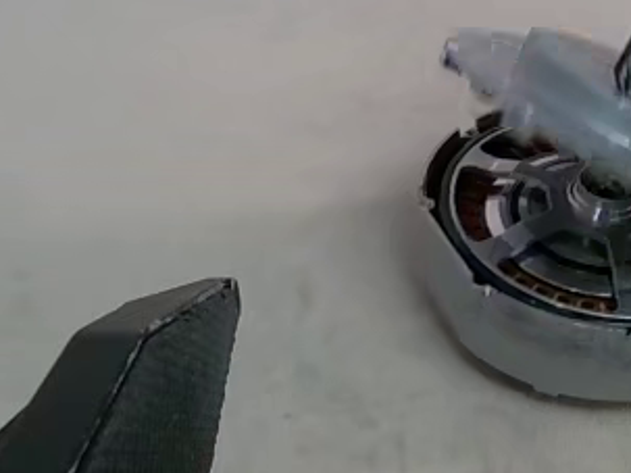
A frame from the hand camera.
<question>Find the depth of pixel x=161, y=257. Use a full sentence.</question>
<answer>From the viewpoint of this photo, pixel x=161, y=257 is 21.0 cm away.</answer>
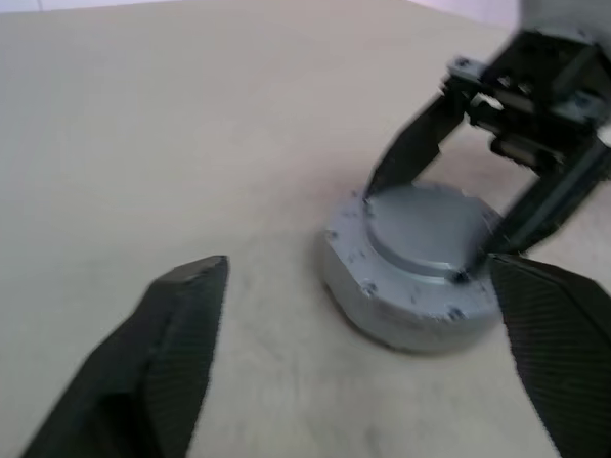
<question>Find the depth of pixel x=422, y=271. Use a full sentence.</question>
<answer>From the viewpoint of this photo, pixel x=422, y=271 is 15.2 cm away.</answer>
